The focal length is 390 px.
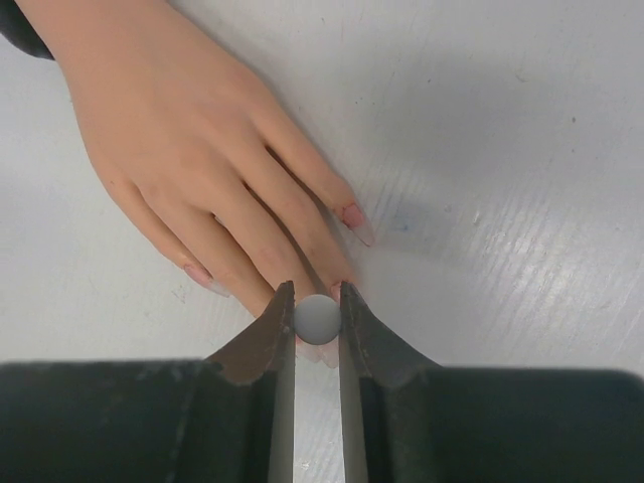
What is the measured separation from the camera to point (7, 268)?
9.31 inches

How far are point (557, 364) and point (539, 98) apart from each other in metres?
0.103

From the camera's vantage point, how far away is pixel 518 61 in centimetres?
14.6

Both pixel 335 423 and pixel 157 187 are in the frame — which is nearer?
pixel 157 187

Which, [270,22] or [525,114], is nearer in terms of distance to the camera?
[525,114]

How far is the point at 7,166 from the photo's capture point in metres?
0.226

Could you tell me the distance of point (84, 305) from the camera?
8.75 inches

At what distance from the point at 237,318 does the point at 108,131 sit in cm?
10.0

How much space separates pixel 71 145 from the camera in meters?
0.211

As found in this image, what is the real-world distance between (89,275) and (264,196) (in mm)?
130

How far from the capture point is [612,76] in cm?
13.8

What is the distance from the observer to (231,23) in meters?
0.176

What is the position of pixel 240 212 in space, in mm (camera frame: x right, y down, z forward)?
(-32, -13, 155)

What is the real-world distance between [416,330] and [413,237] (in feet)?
0.131

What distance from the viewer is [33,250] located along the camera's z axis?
22.9 centimetres

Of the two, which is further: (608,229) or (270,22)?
(270,22)

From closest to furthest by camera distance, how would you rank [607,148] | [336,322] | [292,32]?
[336,322] < [607,148] < [292,32]

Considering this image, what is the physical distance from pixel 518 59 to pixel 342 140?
0.073m

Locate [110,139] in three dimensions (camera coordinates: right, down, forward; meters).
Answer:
(-0.087, -0.044, 0.159)

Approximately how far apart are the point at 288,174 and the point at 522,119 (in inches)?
3.62

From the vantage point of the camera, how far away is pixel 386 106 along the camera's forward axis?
0.528ft

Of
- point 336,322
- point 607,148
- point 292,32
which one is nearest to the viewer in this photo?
point 336,322

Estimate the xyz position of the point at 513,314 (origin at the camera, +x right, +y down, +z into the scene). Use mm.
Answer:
(76, 27, 156)
